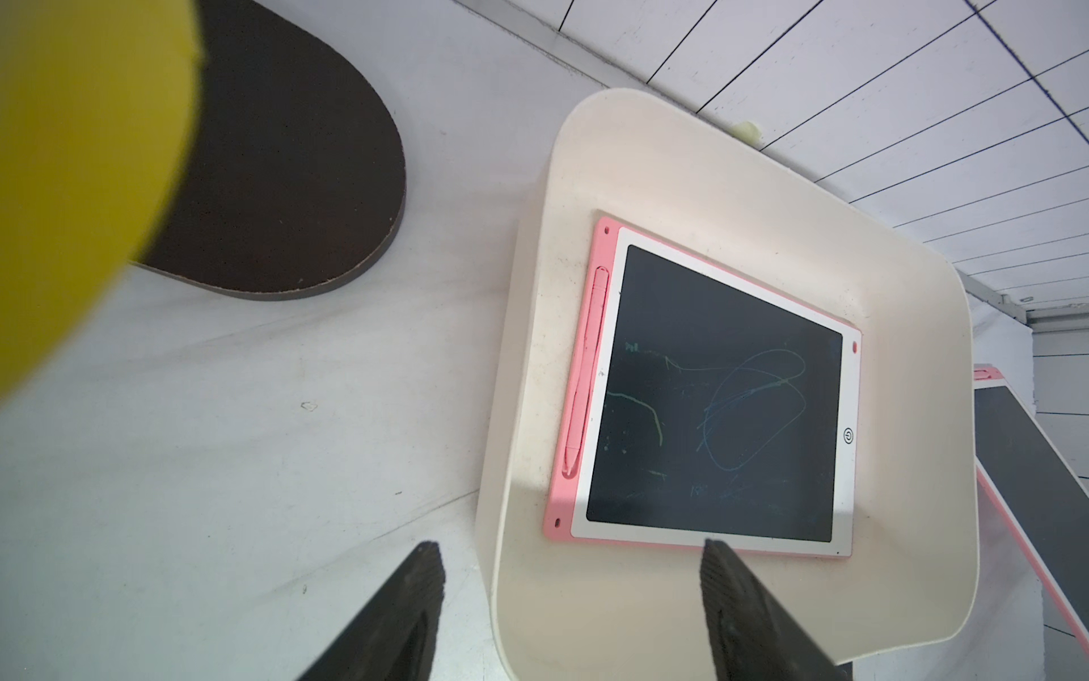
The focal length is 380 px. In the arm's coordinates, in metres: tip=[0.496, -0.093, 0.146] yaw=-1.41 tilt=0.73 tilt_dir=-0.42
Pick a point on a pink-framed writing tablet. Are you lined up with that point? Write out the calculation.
Pink-framed writing tablet: at (712, 395)
Where the gripper would land if lowered straight down: (458, 468)
Offset right in the picture ~ 0.164 m
Offset up in the picture ~ 0.036 m
Picture right, in the arm's axes = (cos(yaw), sin(yaw)) = (cos(-1.41), sin(-1.41)) = (0.160, -0.987)
Picture up, in the arm's axes = (-sin(yaw), cos(yaw)) = (0.987, 0.160)
Move = offset right * picture right + offset up * picture up = 0.164 * (0.160, -0.987) + 0.036 * (0.987, 0.160) = (0.062, -0.156) m
Target = tip + move = (0.496, -0.093) + (0.062, -0.156) = (0.558, -0.249) m
Distance to move = sqrt(0.062**2 + (-0.156)**2) = 0.168 m
Lined up (within 0.02 m)? 0.168 >= 0.02, so no
